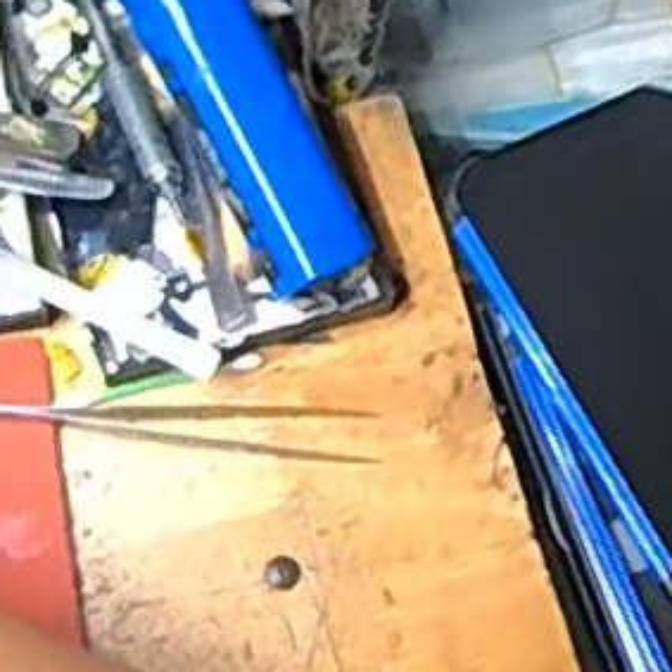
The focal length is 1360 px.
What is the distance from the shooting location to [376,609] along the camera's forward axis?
43.3 cm

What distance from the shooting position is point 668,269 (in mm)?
483

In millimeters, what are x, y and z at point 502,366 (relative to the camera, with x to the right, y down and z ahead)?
(57, 11, 475)

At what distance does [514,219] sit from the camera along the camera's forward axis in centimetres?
49.5

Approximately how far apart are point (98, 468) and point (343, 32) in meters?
0.178

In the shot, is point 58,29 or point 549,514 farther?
point 58,29

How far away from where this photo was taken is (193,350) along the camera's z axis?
45.0cm

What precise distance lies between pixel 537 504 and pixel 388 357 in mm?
70

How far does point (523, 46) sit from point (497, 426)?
0.756 ft

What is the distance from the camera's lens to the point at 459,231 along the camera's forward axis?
1.578ft

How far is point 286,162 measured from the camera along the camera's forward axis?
17.65 inches

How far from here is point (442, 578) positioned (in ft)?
1.442

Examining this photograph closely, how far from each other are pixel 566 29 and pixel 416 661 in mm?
321

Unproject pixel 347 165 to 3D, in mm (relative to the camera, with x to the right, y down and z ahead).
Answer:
(4, -61, 498)

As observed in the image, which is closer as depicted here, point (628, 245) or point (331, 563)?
point (331, 563)

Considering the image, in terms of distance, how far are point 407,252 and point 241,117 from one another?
0.079 metres

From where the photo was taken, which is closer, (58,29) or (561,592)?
(561,592)

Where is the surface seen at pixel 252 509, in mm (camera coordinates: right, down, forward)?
(-27, 57, 443)

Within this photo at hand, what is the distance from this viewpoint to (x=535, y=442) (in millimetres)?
466

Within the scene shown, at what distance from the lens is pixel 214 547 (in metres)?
0.437

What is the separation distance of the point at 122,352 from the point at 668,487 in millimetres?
189
